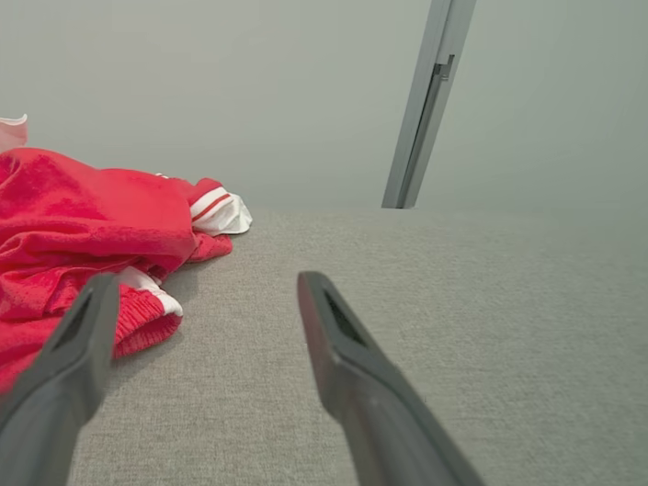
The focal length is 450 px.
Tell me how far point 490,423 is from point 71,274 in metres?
0.25

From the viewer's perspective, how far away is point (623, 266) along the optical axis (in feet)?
1.54

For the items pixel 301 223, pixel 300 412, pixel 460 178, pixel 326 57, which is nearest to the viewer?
pixel 300 412

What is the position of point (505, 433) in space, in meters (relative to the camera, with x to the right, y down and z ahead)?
(0.095, 0.102, 0.260)

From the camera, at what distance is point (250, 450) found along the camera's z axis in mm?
215

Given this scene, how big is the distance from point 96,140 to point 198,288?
1.653ft

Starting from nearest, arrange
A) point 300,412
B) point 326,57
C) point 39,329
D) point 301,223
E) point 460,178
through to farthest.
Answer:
1. point 39,329
2. point 300,412
3. point 301,223
4. point 326,57
5. point 460,178

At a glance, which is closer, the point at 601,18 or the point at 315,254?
the point at 315,254

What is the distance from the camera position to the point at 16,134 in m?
0.28

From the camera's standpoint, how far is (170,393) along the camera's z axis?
0.23 metres

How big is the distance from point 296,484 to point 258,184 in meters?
0.63

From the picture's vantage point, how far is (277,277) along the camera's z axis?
351mm

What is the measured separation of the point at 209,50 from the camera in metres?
0.67

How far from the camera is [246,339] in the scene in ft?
0.92

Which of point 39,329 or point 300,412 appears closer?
point 39,329

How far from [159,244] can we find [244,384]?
3.88 inches

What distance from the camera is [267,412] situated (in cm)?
23.7

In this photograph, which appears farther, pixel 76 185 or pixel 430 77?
pixel 430 77

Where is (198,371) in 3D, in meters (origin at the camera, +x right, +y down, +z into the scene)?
(-0.072, 0.076, 0.250)

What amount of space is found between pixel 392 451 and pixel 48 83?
762mm

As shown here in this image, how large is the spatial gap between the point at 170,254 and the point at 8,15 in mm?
577

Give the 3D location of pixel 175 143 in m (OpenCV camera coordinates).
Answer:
(-0.247, -0.168, 0.719)

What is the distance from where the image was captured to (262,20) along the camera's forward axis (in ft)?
2.19
